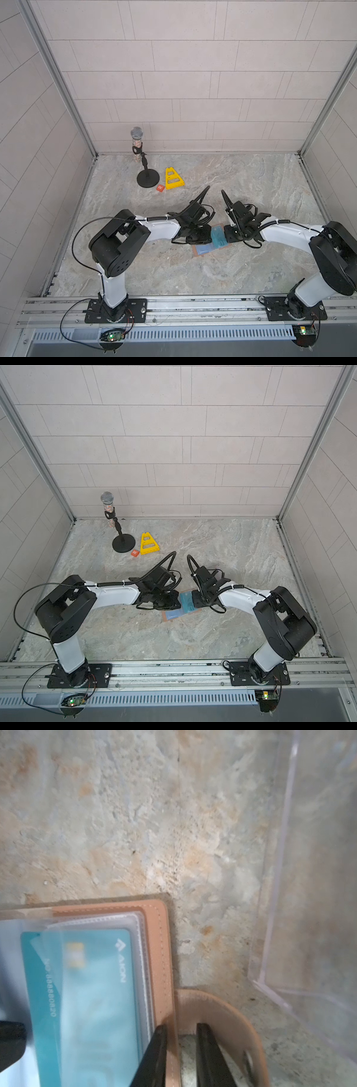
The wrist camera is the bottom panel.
how far forward must the claw go to be level with the open tan-pink leather-like card holder seen at <160, 931>
[metres] 0.02
Along the hand's up/down axis, how far is the teal rectangular plastic card seen at <97, 977> from the gripper's pointing line, in metres? Positive means down. -0.02
what's the in-plane offset to the open tan-pink leather-like card holder seen at <160, 931> from the tool tip's line
[metres] Positive means right and down. -0.01, -0.04
Where along the depth axis is the teal rectangular plastic card seen at <97, 977>, counting from the camera, in metres? 0.10
Compute the lateral displacement of the teal rectangular plastic card seen at <97, 977> from the center of the fingertips. [metres] Use signs: + is right. -0.04
